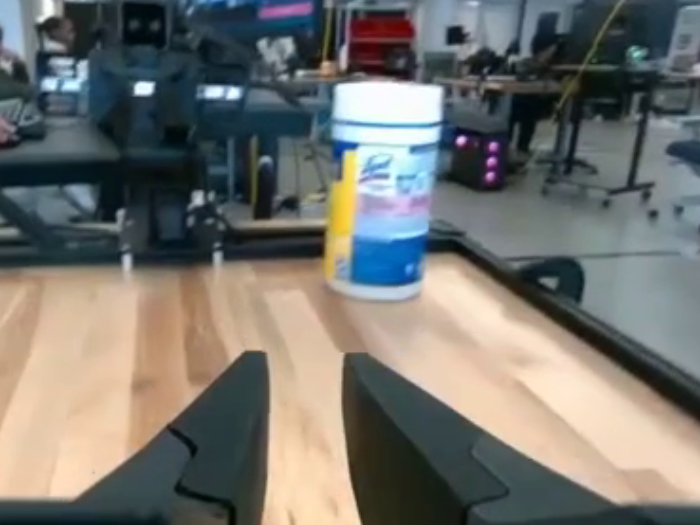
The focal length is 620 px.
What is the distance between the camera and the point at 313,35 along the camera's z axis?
103.7 cm

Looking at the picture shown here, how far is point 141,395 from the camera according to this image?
0.443m

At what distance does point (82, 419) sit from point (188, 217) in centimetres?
36.1

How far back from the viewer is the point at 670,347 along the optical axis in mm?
2695

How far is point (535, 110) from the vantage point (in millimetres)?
5418

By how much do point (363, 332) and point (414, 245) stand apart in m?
0.117

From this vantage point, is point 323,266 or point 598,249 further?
point 598,249

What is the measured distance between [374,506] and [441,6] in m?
6.063

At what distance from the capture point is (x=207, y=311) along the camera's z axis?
59.5 centimetres

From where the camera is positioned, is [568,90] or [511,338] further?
[568,90]

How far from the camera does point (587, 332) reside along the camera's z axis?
1.974 ft

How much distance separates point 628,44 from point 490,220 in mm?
1674

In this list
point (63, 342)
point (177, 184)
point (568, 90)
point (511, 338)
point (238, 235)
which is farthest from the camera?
point (568, 90)

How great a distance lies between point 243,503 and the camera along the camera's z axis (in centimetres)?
6.6

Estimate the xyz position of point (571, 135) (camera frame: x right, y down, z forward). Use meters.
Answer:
(1.747, -1.018, 5.318)

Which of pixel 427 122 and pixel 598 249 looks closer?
pixel 427 122

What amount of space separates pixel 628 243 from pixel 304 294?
3.794 metres

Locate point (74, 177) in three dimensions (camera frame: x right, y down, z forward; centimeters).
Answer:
(-49.8, -15.6, 106.1)

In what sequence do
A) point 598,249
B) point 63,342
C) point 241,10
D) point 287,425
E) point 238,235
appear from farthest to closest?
point 598,249 → point 241,10 → point 238,235 → point 63,342 → point 287,425

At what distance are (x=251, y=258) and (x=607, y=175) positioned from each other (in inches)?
208.12

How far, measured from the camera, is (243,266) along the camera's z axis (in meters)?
0.729

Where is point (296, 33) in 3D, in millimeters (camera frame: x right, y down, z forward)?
(-92, -389, 1049)

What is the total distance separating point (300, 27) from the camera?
1038mm
